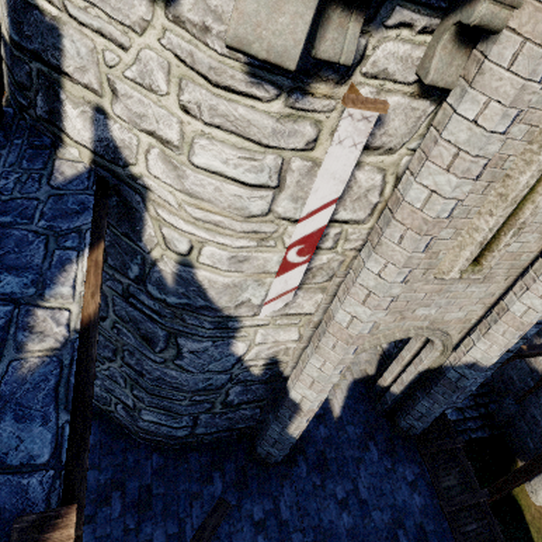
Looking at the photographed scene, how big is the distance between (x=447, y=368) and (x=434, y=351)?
413 millimetres

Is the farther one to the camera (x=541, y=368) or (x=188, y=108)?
(x=541, y=368)

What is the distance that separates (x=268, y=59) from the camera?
9.12 ft

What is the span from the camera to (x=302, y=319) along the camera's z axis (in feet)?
20.0

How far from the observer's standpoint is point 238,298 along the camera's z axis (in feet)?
17.8

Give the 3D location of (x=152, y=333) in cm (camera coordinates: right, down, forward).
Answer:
(-144, 73, 613)

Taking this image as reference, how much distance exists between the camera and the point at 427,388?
27.5ft

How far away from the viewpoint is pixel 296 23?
8.60 feet

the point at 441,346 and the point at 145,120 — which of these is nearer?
the point at 145,120

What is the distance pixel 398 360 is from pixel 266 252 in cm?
511

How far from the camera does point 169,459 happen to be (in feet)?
27.1

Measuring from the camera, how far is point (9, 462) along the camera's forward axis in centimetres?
311

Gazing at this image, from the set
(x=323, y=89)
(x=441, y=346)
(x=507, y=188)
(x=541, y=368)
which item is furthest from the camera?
(x=541, y=368)

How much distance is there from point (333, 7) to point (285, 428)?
20.5 ft

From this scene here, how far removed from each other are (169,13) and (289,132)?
1.28 meters

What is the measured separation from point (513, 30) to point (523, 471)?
1217cm

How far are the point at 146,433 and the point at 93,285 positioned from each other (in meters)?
4.71

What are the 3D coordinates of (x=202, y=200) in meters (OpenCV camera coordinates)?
(-0.62, -0.69, 4.34)

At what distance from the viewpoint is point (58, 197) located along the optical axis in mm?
4534

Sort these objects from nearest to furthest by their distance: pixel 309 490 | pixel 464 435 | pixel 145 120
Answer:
pixel 145 120
pixel 309 490
pixel 464 435

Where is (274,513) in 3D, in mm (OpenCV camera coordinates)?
(142, 3894, 8069)

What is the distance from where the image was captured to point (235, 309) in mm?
5582

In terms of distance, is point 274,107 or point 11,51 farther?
point 11,51
